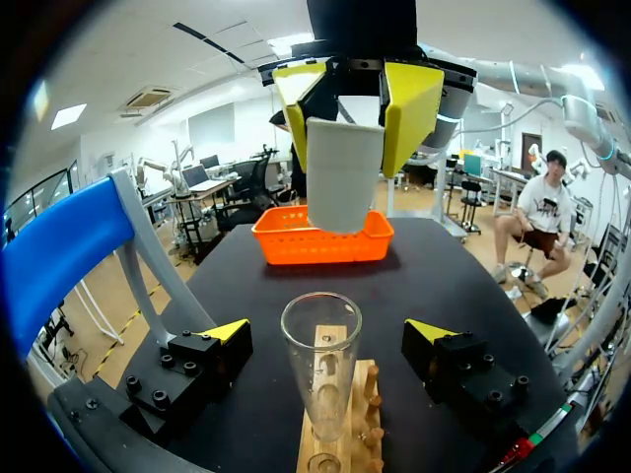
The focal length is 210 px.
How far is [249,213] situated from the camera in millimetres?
1654

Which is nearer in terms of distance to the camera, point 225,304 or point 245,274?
point 225,304

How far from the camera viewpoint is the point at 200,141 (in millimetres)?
4604

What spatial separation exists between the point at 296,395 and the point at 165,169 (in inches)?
109.21

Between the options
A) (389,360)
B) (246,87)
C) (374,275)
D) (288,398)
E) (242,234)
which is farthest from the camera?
(246,87)

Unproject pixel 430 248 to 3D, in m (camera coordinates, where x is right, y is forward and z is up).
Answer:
(0.261, 0.476, -0.006)

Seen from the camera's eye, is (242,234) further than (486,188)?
No

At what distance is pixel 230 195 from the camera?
2.76 meters

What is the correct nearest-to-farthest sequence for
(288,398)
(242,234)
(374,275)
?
(288,398)
(374,275)
(242,234)

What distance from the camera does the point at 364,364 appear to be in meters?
0.22

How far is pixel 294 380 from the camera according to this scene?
8.60 inches

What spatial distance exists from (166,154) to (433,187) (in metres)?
6.76

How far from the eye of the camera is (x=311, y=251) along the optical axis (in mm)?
434

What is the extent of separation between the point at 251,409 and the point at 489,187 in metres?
4.92

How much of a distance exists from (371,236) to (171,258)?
8.630ft

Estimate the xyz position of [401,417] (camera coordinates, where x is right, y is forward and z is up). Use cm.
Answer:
(8.4, 16.2, -18.9)

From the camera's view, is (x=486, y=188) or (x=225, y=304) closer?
(x=225, y=304)

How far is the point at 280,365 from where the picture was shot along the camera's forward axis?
240 millimetres

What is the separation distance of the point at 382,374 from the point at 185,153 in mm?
3577

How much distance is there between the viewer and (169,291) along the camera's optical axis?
0.549 feet

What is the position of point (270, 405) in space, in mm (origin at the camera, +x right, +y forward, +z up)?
(-64, 186, -186)

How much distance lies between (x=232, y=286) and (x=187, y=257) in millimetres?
2215

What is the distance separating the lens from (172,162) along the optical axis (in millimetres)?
2296
